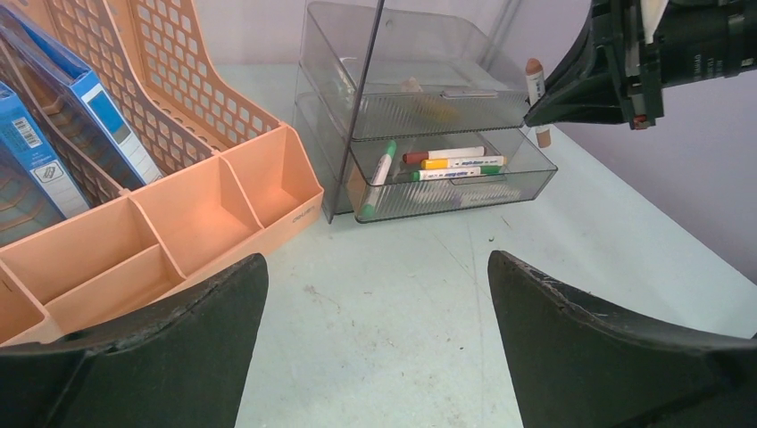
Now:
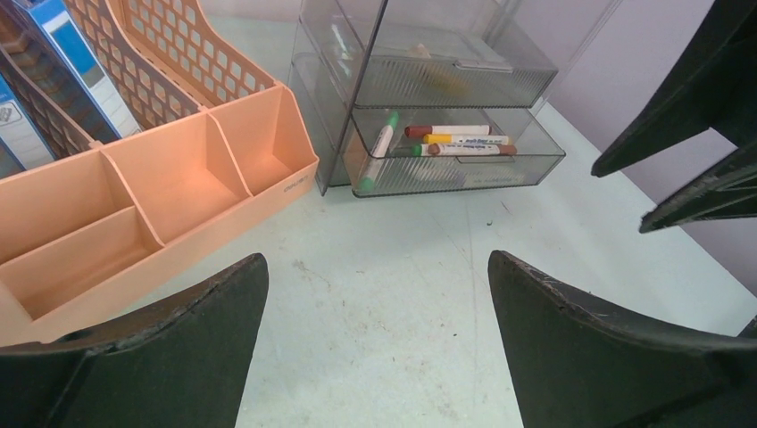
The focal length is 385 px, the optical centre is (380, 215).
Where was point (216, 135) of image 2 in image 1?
[228, 175]
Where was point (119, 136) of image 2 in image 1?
[143, 183]
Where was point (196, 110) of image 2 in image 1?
[210, 154]
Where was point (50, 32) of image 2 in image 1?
[87, 102]
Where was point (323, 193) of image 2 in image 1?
[330, 221]
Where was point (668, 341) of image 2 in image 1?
on the gripper
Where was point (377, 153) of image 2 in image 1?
[376, 181]
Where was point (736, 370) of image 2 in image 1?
on the gripper
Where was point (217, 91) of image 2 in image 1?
[228, 134]
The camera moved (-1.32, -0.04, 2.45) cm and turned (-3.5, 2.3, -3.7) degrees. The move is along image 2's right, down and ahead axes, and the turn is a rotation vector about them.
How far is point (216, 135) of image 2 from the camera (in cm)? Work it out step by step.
Match in image 1: (228, 175)
Lens distortion: small
Corrected for the turn = (228, 175) rotated by (3.5, -2.3, 3.7) degrees = (212, 140)
Shift in y = 140 - 135 = 5 px, too small to triangulate
Depth by eye ≈ 30.5 cm
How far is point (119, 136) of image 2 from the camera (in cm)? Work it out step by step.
Match in image 1: (143, 183)
Lens distortion: small
Corrected for the turn = (143, 183) rotated by (3.5, -2.3, 3.7) degrees = (122, 142)
Shift in y = 142 - 136 = 6 px, too small to triangulate
Depth by eye ≈ 25.9 cm
